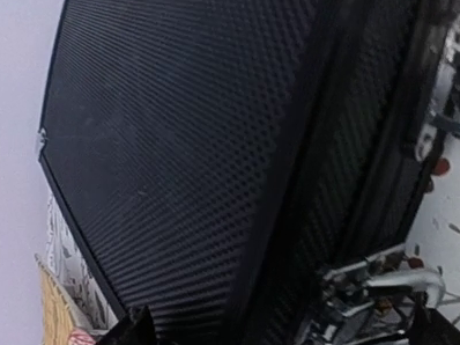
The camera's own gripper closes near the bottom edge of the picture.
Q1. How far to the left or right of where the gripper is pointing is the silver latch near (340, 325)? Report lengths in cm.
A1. Right: 1.3 cm.

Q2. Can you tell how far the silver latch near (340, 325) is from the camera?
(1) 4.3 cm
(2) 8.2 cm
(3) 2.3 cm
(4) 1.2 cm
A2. (2) 8.2 cm

